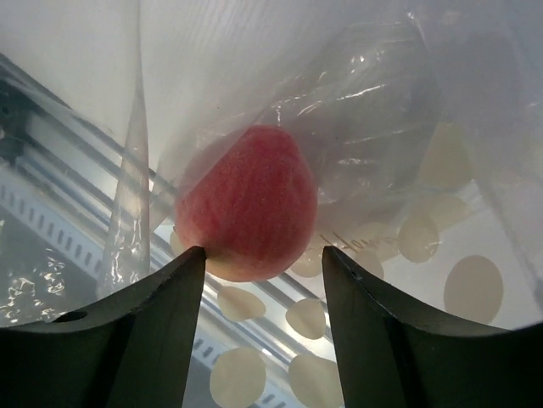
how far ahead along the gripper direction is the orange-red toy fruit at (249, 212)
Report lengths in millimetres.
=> 9 millimeters
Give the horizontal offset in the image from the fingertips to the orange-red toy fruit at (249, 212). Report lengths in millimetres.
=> left: 5 millimeters
